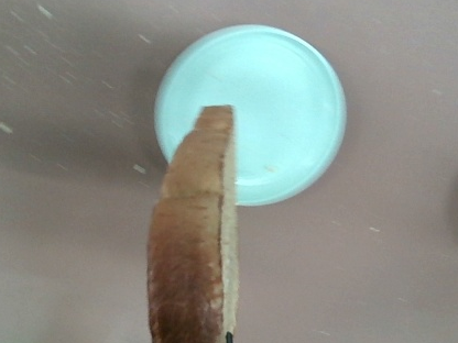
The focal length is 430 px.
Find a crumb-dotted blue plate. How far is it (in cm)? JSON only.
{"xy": [284, 91], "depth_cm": 46.7}
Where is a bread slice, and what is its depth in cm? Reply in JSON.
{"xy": [194, 272], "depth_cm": 10.0}
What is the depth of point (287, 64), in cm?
45.1
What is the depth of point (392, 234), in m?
0.575
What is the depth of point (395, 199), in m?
0.548
